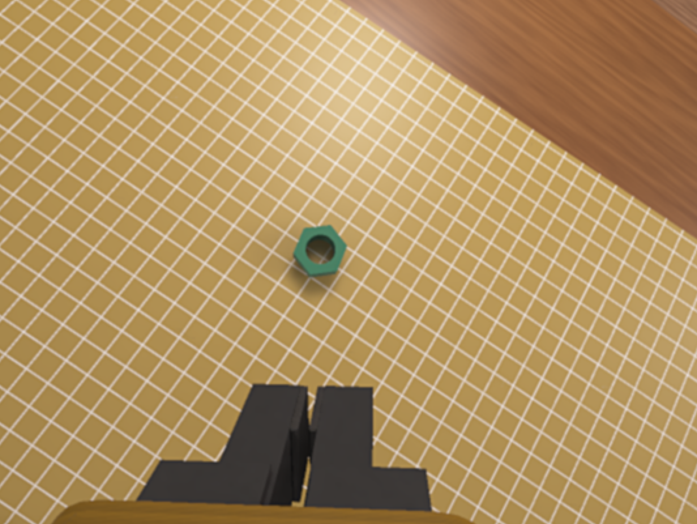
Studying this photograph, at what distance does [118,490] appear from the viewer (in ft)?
0.75

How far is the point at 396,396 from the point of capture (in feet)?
0.82

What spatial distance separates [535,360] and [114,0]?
32.8cm

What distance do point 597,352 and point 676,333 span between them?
5.5 cm

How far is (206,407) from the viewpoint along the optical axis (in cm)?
24.0

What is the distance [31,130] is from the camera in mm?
253

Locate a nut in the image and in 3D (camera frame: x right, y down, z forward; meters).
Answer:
(320, 235), at (-0.015, -0.014, 0.251)

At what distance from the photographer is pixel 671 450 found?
26.4 centimetres

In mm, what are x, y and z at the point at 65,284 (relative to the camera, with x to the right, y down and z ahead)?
(-147, 11, 242)

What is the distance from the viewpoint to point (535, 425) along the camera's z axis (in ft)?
0.84

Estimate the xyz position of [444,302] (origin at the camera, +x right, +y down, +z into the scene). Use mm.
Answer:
(56, 23, 263)

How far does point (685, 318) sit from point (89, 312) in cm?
34.5

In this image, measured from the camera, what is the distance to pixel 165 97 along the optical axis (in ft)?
0.87

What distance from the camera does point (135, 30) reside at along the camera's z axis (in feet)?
0.89

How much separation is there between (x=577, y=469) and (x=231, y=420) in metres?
0.19
